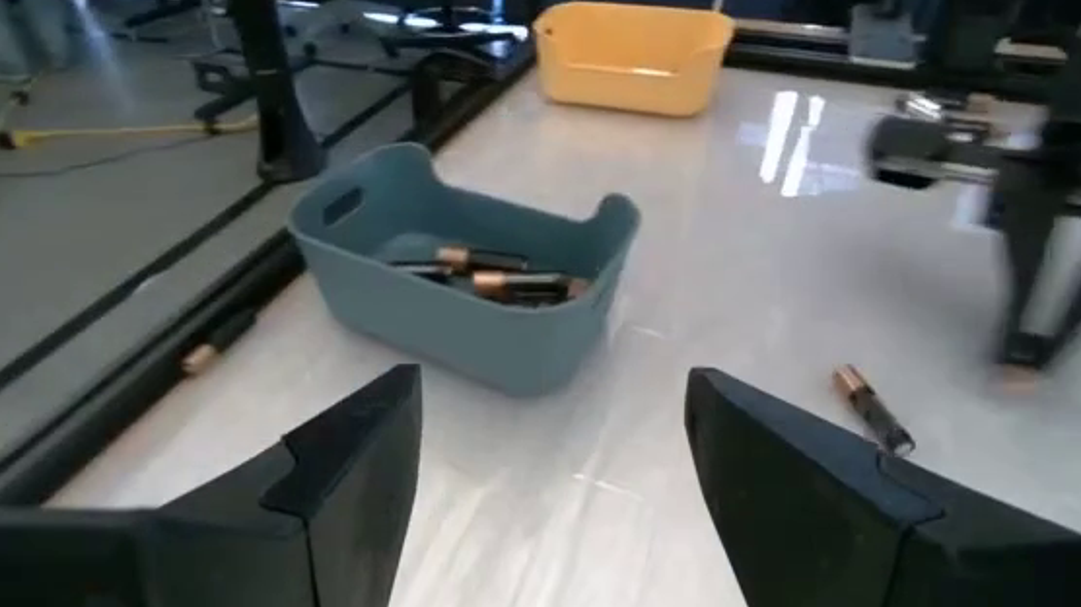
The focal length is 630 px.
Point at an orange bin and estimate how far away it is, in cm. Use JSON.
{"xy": [636, 53], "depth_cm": 56.3}
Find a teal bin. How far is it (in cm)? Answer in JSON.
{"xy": [378, 216], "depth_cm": 35.6}
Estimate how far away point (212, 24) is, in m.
3.262
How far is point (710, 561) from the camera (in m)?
0.220
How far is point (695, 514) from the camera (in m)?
0.234
